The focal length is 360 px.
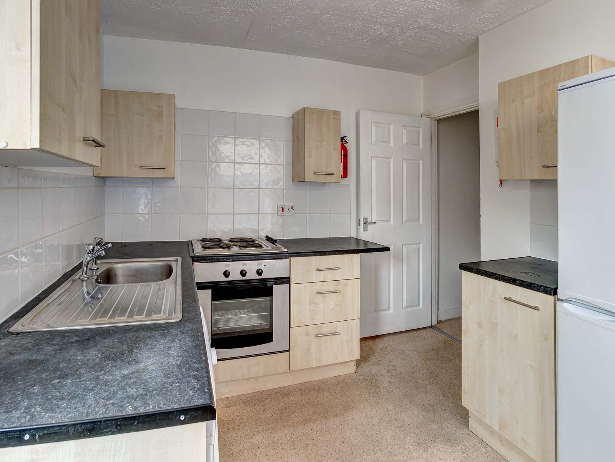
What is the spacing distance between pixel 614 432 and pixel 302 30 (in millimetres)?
2779

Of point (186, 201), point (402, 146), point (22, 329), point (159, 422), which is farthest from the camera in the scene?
point (402, 146)

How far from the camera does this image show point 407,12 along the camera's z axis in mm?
2315

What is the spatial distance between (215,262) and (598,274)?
6.20ft

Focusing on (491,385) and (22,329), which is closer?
(22,329)

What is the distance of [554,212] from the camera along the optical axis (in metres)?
2.15

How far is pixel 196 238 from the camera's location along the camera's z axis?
2.81 m

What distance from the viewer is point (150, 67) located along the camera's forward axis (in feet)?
8.83

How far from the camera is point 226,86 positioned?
2.87m

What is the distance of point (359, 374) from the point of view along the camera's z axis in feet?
8.75

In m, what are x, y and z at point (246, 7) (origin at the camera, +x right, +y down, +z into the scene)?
(-0.38, -1.41, 2.27)

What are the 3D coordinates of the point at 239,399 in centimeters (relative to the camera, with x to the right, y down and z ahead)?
(-44, 110, 234)

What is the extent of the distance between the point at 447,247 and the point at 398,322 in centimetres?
101

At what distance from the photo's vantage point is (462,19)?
2.41 metres

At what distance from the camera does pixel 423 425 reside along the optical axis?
206 centimetres

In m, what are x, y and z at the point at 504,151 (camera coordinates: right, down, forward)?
(1.16, -0.46, 2.09)

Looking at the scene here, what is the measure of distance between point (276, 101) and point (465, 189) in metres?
2.27

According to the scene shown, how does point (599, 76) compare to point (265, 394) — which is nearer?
point (599, 76)

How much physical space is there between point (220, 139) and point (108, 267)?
1.38 m

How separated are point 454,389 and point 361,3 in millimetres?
2588

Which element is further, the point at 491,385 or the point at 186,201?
the point at 186,201

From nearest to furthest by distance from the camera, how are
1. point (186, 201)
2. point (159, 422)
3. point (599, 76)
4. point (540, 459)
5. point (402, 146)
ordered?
1. point (159, 422)
2. point (599, 76)
3. point (540, 459)
4. point (186, 201)
5. point (402, 146)

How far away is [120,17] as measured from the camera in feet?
7.74
